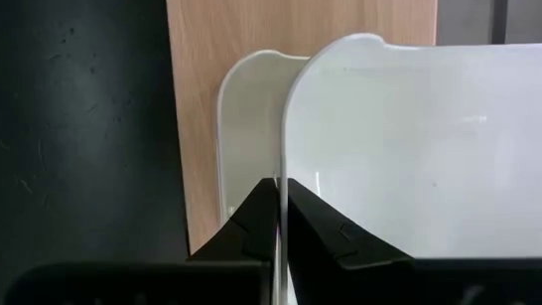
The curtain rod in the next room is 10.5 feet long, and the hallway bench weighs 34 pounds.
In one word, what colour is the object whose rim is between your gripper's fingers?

White

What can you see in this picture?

Black gripper fingers are at the rim of a smooth, glossy white object that overlaps a similar paler piece on a light wooden surface, with a dark surface to the left.

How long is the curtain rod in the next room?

The curtain rod in the next room is 10.5 feet long.

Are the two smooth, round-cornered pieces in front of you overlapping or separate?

Overlapping each other

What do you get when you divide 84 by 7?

Dividing 84 by 7 gives 12.

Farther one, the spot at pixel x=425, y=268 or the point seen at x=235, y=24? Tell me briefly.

The point seen at x=235, y=24 lies farther out.

